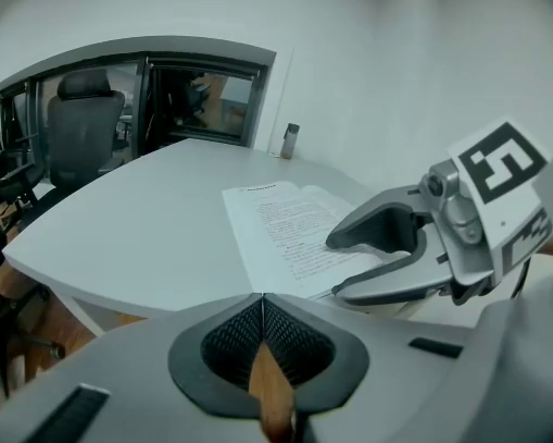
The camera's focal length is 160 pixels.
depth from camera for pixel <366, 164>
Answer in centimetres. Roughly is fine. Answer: I'd estimate 87 centimetres.
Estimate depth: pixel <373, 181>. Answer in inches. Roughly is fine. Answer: 33 inches, roughly.
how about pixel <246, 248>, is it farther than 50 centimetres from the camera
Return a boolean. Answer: False
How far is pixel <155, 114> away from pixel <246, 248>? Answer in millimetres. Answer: Best guess: 1594 millimetres.
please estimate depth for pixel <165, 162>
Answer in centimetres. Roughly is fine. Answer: Looks like 40 centimetres.
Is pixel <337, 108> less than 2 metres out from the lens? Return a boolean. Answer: True
